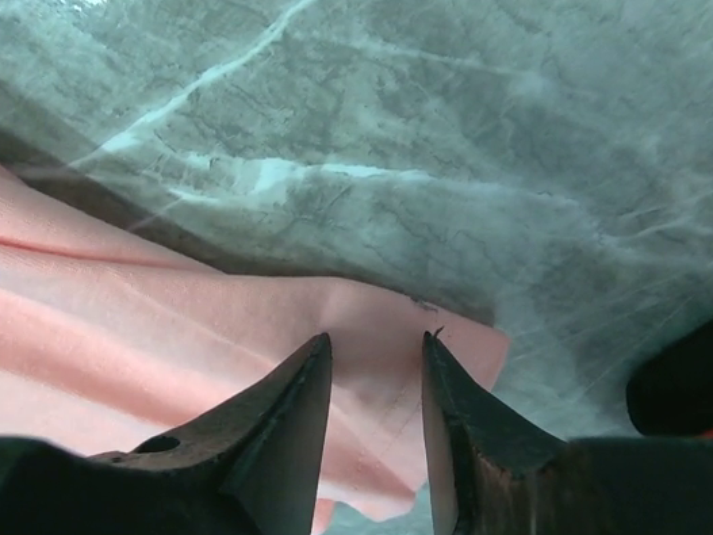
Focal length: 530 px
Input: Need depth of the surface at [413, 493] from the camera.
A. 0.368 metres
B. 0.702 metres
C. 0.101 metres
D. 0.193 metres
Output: D
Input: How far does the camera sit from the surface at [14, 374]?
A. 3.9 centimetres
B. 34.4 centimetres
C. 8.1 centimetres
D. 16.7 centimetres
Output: D
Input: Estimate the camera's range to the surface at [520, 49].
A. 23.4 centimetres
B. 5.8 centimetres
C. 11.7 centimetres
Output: C
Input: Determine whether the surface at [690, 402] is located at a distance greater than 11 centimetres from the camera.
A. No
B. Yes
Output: B
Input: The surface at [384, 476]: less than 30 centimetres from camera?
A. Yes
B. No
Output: A
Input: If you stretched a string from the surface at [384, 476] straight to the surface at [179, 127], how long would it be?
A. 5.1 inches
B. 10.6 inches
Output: A
